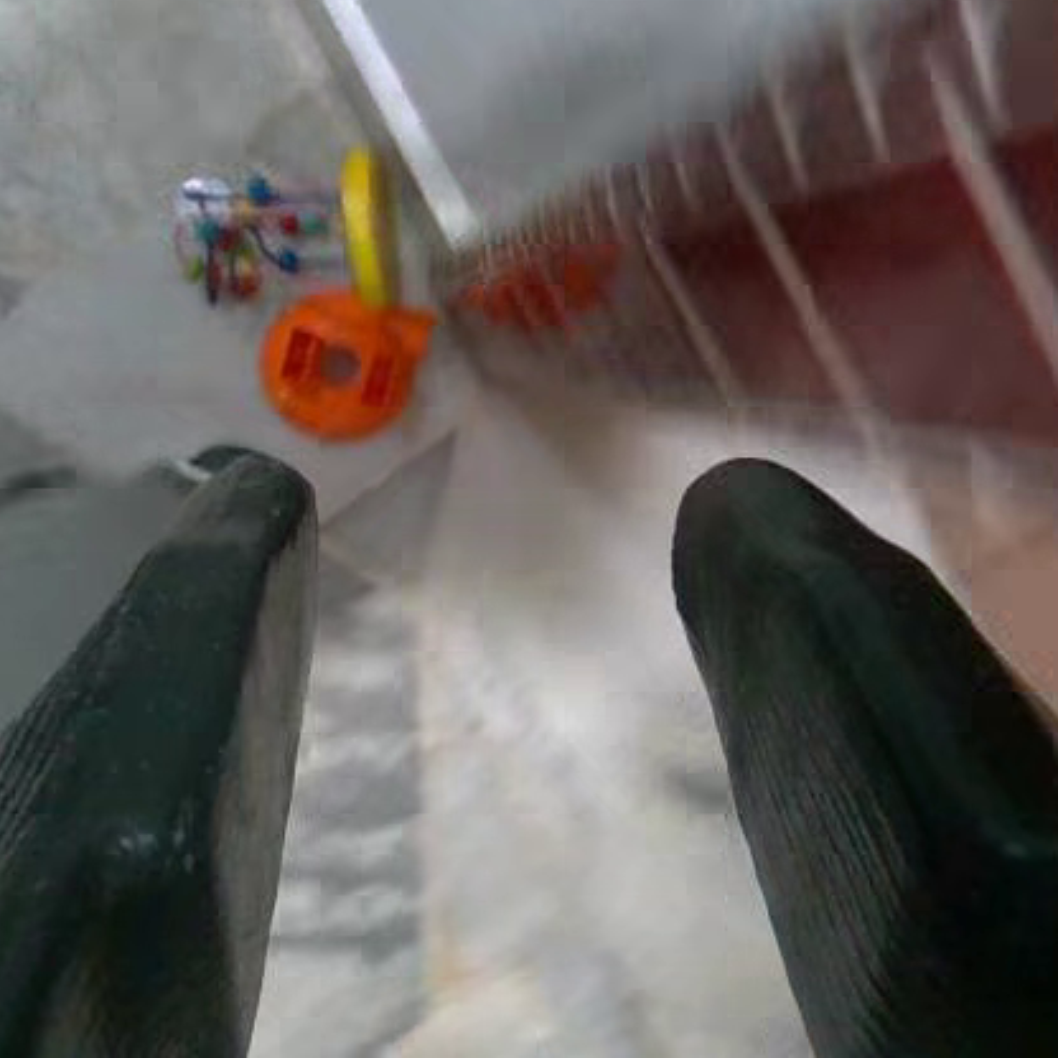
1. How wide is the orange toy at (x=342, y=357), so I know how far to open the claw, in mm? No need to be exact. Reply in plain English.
The span of the orange toy at (x=342, y=357) from edge to edge is 90 millimetres.
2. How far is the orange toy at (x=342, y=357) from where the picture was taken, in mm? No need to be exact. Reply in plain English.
The distance from the camera to the orange toy at (x=342, y=357) is 619 millimetres.
